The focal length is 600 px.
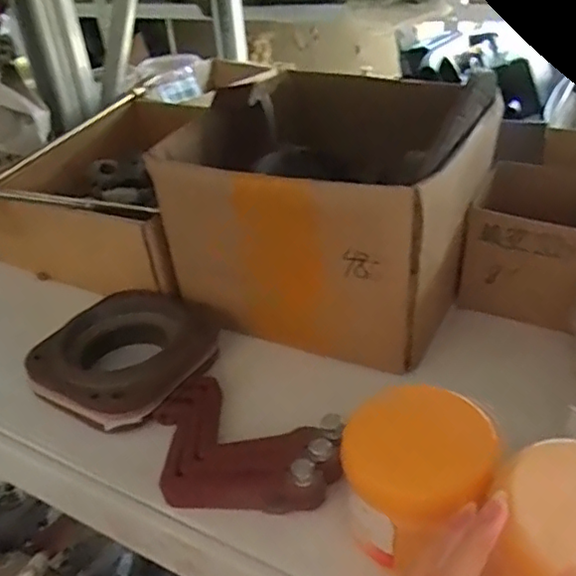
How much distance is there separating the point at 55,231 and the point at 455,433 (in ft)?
1.79

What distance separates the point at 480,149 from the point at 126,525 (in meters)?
0.39

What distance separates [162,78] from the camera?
0.85m

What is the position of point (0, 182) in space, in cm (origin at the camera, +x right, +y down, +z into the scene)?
(-30.1, -11.1, 62.3)

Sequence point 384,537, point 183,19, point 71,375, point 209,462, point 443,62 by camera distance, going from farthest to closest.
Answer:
point 183,19 > point 443,62 > point 71,375 > point 209,462 > point 384,537

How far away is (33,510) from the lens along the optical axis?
789 millimetres

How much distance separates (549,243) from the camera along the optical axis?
0.48 m

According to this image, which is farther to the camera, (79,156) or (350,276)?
(79,156)

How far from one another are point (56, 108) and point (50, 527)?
54.7 centimetres

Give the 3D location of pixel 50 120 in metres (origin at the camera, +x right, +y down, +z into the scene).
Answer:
(-0.283, -0.199, 0.708)

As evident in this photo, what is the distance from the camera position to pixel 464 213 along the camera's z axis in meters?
0.48

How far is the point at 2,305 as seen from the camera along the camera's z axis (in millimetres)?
690

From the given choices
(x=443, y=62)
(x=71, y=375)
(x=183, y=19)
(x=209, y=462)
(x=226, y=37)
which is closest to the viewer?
(x=209, y=462)

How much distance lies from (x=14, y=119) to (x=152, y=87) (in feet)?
0.64

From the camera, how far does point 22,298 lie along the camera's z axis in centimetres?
69.4

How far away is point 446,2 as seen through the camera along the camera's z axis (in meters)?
1.52

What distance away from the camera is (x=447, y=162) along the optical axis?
1.355ft

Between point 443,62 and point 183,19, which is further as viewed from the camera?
point 183,19

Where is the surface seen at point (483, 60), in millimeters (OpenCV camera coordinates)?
(240, -281, 733)

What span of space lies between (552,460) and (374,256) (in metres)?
0.18

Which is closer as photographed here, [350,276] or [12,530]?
[350,276]

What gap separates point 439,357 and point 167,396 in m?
0.22

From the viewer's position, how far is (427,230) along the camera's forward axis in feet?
1.33
